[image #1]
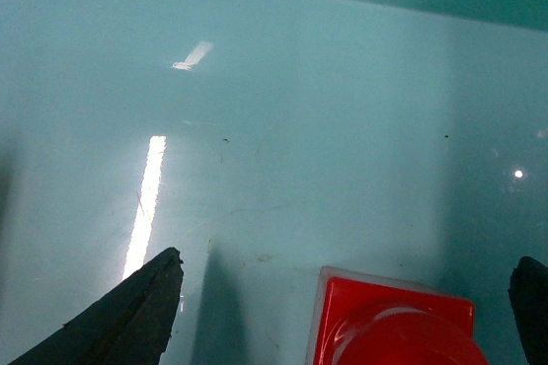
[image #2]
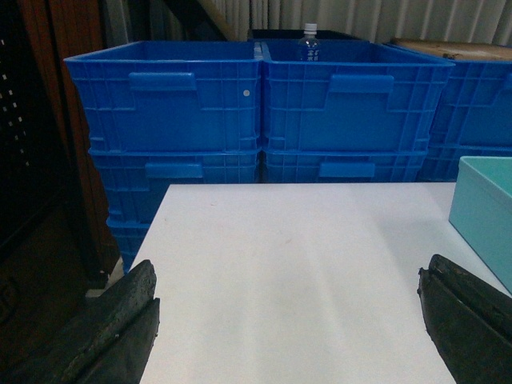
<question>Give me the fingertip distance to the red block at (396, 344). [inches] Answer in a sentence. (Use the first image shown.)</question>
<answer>Distance is 1.3 inches.</answer>
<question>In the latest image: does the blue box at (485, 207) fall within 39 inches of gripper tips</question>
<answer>Yes.</answer>
